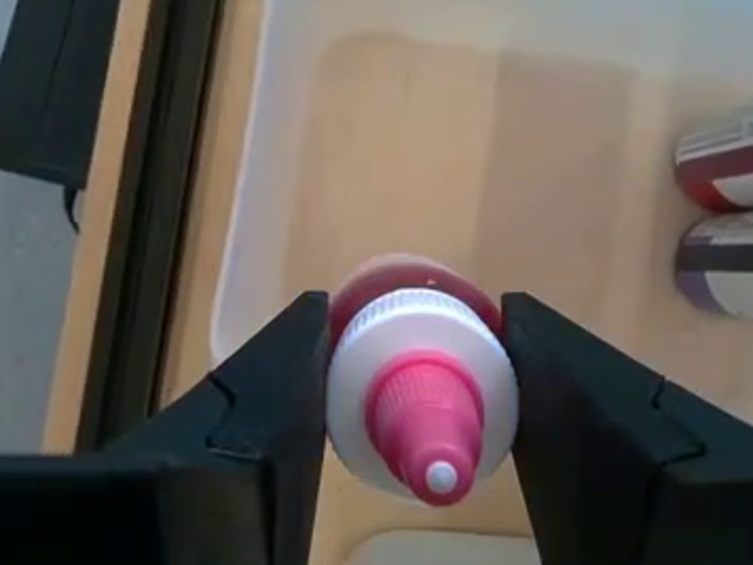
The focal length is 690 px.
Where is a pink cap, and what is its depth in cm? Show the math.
Pixel: (428, 417)
Edge pixels: (425, 352), (425, 502)
Apparent size = 502 - 352 = 150 px
Actual size ≈ 1.9 cm
Depth = focal length * actual size / apparent size = 690 * 1.9 / 150 = 8.7 cm
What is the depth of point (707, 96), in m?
0.238
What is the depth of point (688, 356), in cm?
23.2
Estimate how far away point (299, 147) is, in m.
0.237
